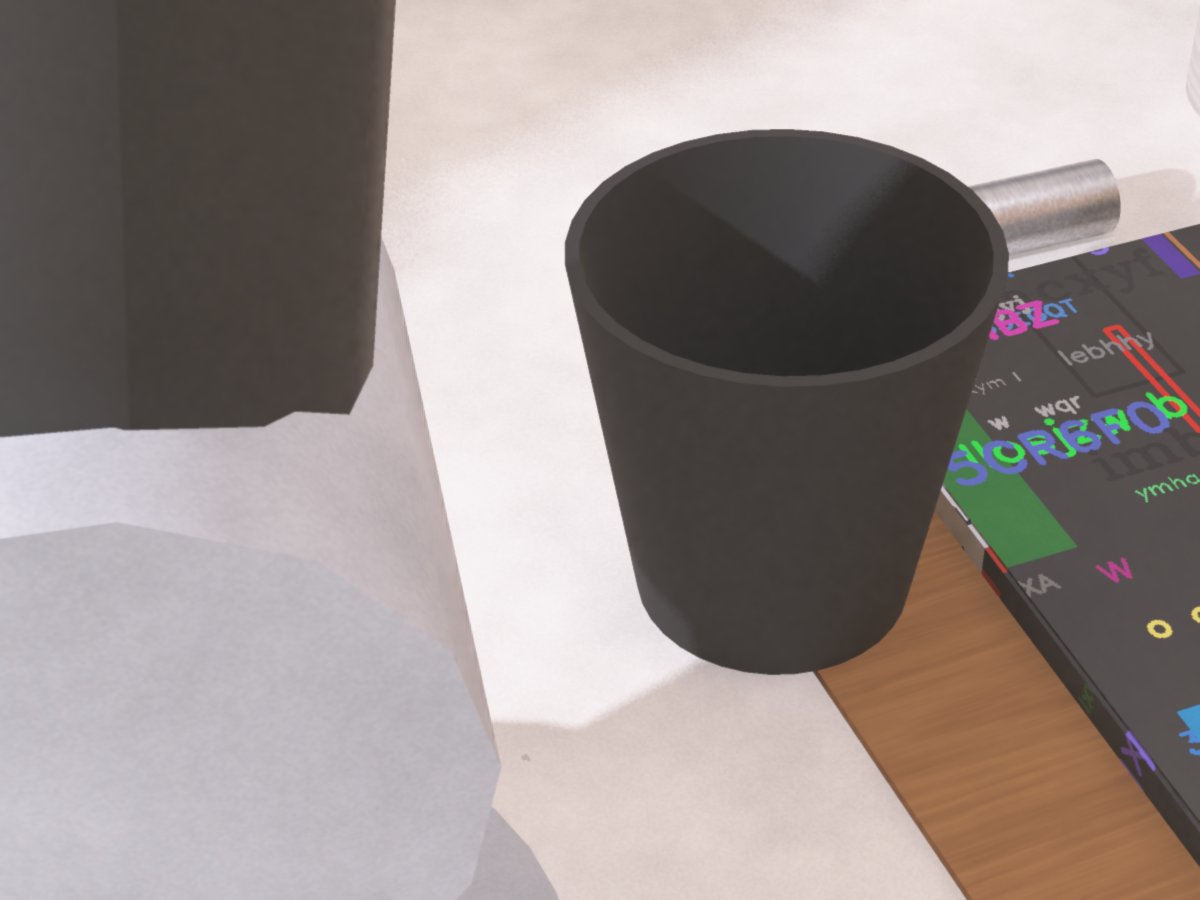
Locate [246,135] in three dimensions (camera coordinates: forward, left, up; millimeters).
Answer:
(215, 36, 32)

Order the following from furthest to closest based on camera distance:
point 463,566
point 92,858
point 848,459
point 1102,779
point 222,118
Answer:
point 463,566 → point 1102,779 → point 848,459 → point 92,858 → point 222,118

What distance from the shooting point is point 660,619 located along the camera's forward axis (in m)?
0.46

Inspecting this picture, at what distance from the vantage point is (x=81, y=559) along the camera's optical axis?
220 millimetres

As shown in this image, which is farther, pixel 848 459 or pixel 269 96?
pixel 848 459

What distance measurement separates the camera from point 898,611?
46.1 centimetres

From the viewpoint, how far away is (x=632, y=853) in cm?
42.1

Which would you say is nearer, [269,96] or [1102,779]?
[269,96]

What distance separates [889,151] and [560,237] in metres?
0.16

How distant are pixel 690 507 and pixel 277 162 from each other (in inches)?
8.28

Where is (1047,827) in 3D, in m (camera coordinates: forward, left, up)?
(0.421, -0.090, -0.076)

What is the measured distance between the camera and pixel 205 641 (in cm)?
23.1

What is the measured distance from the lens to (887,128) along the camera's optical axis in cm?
62.5

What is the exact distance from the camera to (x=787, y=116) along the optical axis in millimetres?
632

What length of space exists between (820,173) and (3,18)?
277 millimetres

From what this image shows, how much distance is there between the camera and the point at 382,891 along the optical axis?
26.5cm

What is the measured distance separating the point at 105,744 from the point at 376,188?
0.238 feet

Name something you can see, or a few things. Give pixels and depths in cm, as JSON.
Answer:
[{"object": "cup", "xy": [770, 465], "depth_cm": 40.2}]
